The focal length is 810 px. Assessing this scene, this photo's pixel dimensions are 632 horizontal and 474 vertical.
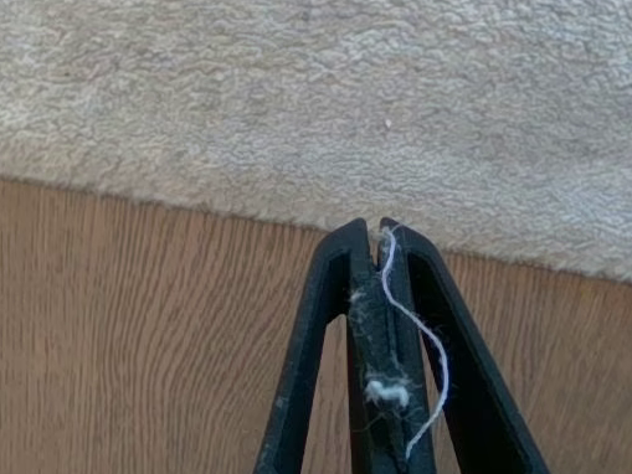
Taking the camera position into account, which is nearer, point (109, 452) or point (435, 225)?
point (435, 225)

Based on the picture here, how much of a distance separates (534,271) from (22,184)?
293 millimetres

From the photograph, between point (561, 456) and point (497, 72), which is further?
point (561, 456)

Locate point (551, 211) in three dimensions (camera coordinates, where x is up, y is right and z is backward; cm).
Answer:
(1.3, 12.6, -43.8)

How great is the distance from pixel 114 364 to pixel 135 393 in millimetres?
24

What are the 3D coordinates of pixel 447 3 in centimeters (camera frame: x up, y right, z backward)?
(11.4, 6.4, -40.4)

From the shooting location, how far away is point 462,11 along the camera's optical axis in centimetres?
40.5

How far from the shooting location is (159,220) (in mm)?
461

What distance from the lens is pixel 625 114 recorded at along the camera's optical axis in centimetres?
42.0

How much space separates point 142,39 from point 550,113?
21.2 cm

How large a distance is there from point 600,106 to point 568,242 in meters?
0.074

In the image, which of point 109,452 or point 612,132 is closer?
point 612,132

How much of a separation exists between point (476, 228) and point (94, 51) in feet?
0.726

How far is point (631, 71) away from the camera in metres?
0.413

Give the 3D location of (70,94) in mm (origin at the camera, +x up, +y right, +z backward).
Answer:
(74, -129, -427)

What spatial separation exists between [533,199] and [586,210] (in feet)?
0.097

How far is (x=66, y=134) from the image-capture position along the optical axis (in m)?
0.434

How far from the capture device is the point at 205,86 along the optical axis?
16.66 inches

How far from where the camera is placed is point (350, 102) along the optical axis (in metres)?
0.423

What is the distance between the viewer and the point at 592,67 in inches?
16.22

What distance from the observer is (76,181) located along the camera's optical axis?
445 mm
